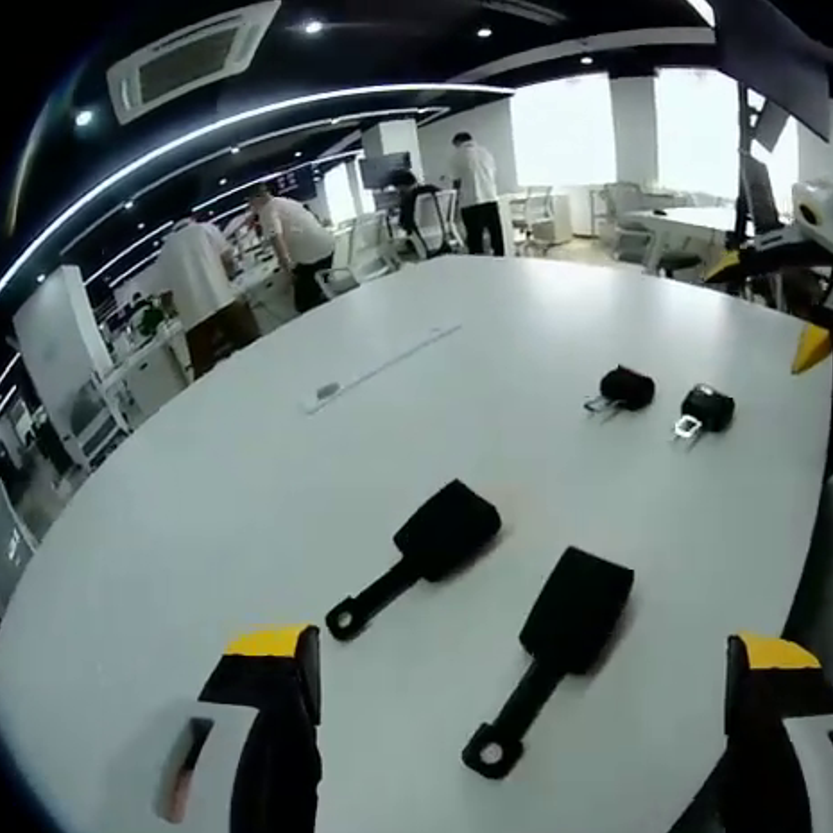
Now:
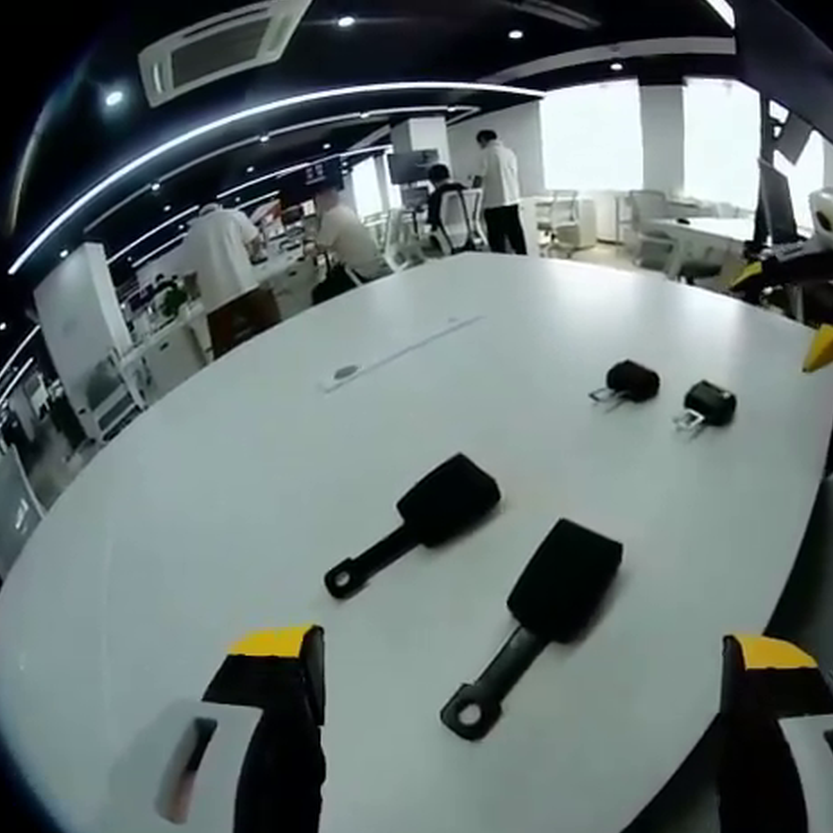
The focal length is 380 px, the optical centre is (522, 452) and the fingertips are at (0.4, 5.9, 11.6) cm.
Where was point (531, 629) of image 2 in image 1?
[545, 663]
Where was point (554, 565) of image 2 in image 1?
[565, 596]
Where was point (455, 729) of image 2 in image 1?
[478, 769]
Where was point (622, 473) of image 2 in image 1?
[623, 489]
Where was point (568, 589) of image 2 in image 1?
[581, 620]
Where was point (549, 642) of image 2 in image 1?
[564, 675]
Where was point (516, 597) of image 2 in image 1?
[529, 631]
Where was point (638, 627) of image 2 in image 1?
[652, 656]
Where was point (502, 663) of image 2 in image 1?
[519, 700]
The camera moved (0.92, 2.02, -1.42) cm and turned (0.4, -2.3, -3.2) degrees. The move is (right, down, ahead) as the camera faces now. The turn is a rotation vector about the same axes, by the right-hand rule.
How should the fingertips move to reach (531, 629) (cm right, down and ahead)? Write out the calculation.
In image 1: (545, 663)
Lens distortion: too large to triangulate
Depth ≈ 21.3 cm
Right of the camera ≈ 0.5 cm
Down from the camera ≈ 10.8 cm
From the fingertips = (right, down, depth) − fingertips = (0.5, 10.8, 21.3) − (0.4, 5.9, 11.6) = (0.1, 4.9, 9.7) cm
Is that point where the fingertips would close? no
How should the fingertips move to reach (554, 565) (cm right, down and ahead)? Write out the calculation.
In image 1: (565, 596)
Lens distortion: too large to triangulate
Depth ≈ 23.0 cm
Right of the camera ≈ 2.0 cm
Down from the camera ≈ 7.1 cm
From the fingertips = (right, down, depth) − fingertips = (2.0, 7.1, 23.0) − (0.4, 5.9, 11.6) = (1.6, 1.2, 11.4) cm
Is that point where the fingertips would close? no
